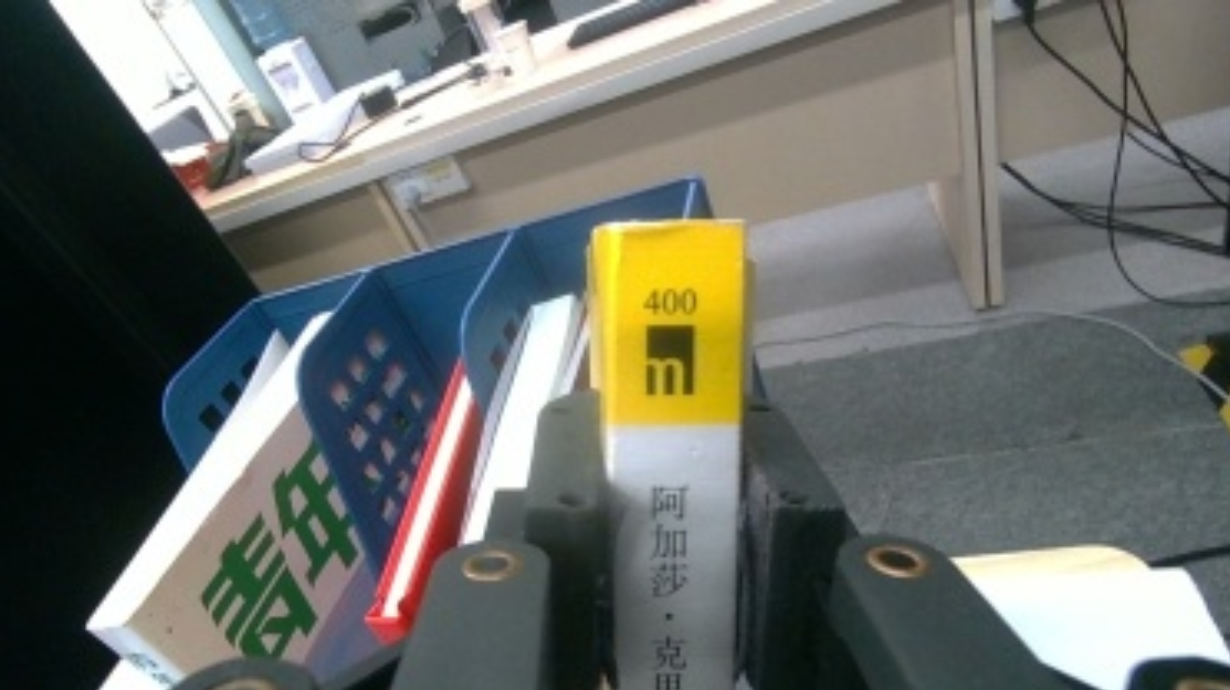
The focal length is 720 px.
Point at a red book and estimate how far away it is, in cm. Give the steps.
Position in the image: (432, 522)
Edge pixels: (410, 499), (463, 518)
Apparent size = √((463 - 410)² + (518 - 499)²) = 56 px
Physical size ≈ 1.8 cm
Depth = focal length · physical size / apparent size = 720 · 1.8 / 56 = 23.1 cm
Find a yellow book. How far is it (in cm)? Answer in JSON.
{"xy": [671, 273], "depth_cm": 8.0}
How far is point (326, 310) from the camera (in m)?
0.37
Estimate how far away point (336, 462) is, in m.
0.31
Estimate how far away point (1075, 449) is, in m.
1.22
